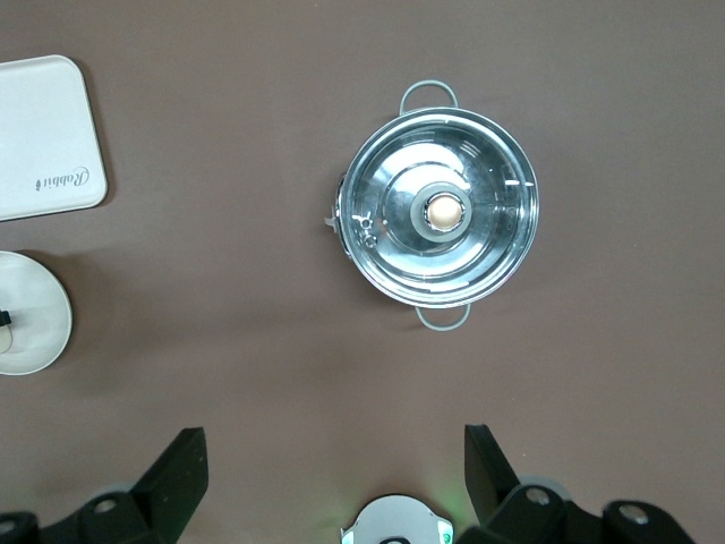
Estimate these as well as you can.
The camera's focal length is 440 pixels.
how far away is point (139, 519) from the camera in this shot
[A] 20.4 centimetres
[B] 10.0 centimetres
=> B
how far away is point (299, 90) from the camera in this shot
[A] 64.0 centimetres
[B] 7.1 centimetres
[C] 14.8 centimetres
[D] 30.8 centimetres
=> A
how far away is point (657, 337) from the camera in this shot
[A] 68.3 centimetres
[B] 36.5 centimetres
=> A
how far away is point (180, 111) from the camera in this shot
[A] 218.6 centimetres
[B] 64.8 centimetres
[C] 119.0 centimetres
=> B
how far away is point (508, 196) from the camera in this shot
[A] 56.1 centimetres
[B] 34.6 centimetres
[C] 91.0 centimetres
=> A
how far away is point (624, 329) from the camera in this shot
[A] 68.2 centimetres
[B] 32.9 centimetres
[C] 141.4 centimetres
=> A
